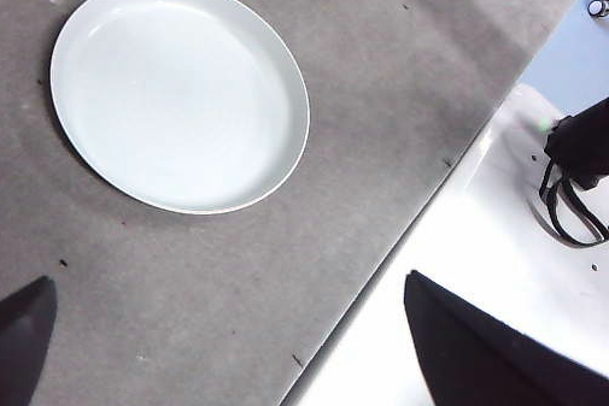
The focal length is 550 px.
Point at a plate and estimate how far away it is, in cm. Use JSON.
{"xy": [179, 90], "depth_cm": 39.7}
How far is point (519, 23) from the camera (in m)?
0.582
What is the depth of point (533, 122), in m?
0.527
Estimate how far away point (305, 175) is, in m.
0.412
